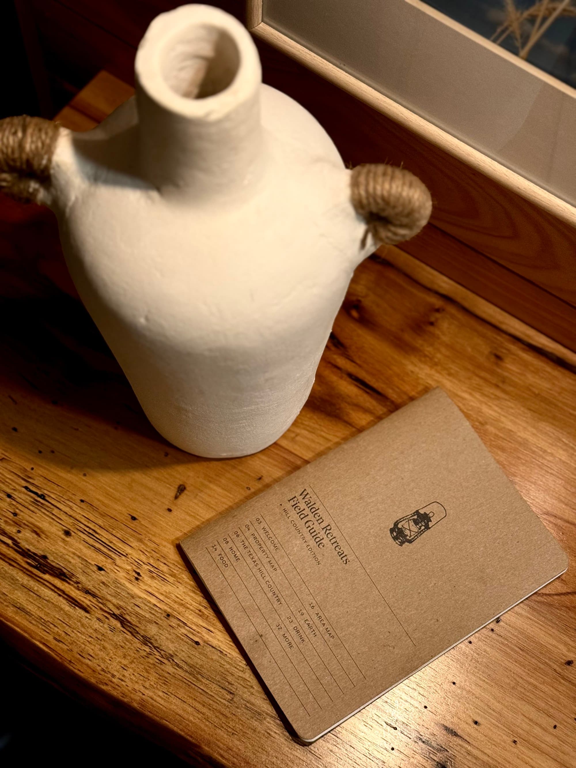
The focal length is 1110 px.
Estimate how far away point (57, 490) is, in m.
0.684
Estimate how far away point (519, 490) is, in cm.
71.4
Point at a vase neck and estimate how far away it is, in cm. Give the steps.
Pixel: (199, 104)
Edge pixels: (193, 5), (204, 199)
Size in pixels = √((204 - 193)² + (199 - 5)²) = 194 px
Real size ≈ 8.1 cm
Depth = focal length × real size / size in pixels = 1110 × 8.1 / 194 = 46.3 cm
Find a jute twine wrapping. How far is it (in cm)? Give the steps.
Pixel: (389, 202)
Edge pixels: (356, 167), (417, 232)
Size in pixels = √((417 - 356)² + (232 - 167)²) = 89 px
Real size ≈ 4.1 cm
Depth = focal length × real size / size in pixels = 1110 × 4.1 / 89 = 51.1 cm
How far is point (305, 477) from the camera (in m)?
0.683
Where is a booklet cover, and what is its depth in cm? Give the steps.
Pixel: (372, 561)
Edge pixels: (240, 641), (508, 481)
Size in pixels = √((508 - 240)² + (641 - 481)²) = 312 px
Real size ≈ 18.7 cm
Depth = focal length × real size / size in pixels = 1110 × 18.7 / 312 = 66.5 cm
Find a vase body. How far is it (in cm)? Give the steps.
Pixel: (210, 236)
Edge pixels: (182, 8), (234, 454)
Size in pixels = √((234 - 182)² + (454 - 8)²) = 449 px
Real size ≈ 20.1 cm
Depth = focal length × real size / size in pixels = 1110 × 20.1 / 449 = 49.7 cm
